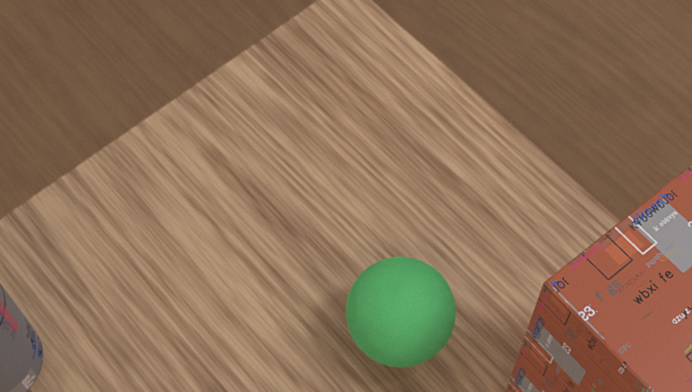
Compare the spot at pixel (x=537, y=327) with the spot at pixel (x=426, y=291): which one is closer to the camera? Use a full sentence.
Of the spot at pixel (x=537, y=327) and the spot at pixel (x=426, y=291), nearest the camera position is the spot at pixel (x=537, y=327).
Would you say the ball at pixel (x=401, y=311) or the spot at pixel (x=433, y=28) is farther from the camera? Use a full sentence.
As for the ball at pixel (x=401, y=311) and the spot at pixel (x=433, y=28), the farther away is the spot at pixel (x=433, y=28).
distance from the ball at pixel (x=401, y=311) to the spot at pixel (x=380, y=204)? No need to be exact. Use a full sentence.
The straight-line distance between the ball at pixel (x=401, y=311) and the spot at pixel (x=380, y=204) is 104 millimeters.
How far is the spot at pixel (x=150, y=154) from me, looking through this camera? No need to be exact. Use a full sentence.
The spot at pixel (x=150, y=154) is at a depth of 634 millimeters.
